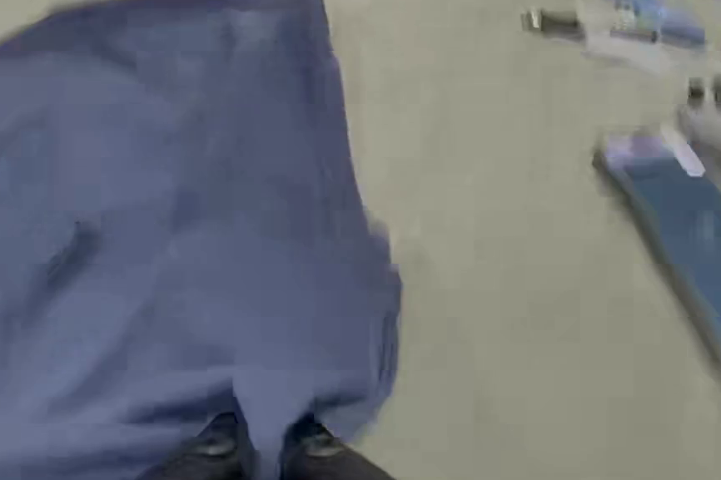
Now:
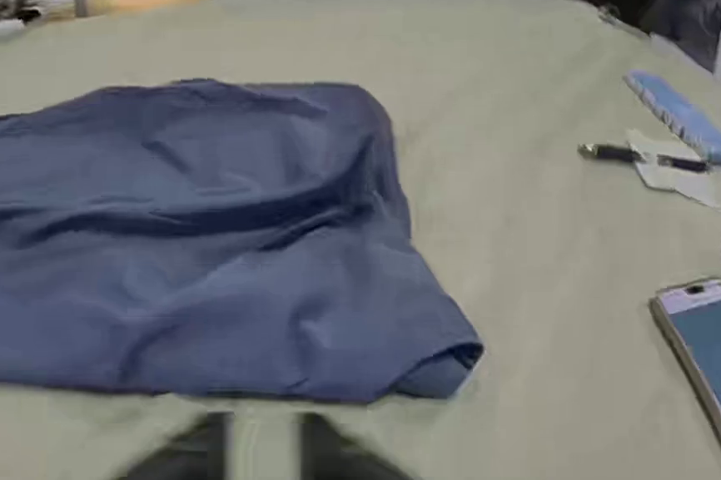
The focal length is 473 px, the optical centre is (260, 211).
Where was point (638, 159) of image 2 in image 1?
[586, 30]
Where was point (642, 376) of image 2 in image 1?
[588, 221]
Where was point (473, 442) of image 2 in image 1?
[406, 281]
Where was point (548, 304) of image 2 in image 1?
[485, 155]
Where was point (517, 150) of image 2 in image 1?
[459, 26]
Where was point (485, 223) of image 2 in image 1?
[422, 88]
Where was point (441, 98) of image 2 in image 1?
out of view
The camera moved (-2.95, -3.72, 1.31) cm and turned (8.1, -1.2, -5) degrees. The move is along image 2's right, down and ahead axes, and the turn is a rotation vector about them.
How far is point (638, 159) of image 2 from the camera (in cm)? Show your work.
Same point in image 1: (586, 30)
Lens distortion: too large to triangulate
Depth by eye ≈ 32.2 cm
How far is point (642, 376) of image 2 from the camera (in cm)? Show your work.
Same point in image 1: (588, 221)
Lens distortion: too large to triangulate
Depth by eye ≈ 18.4 cm
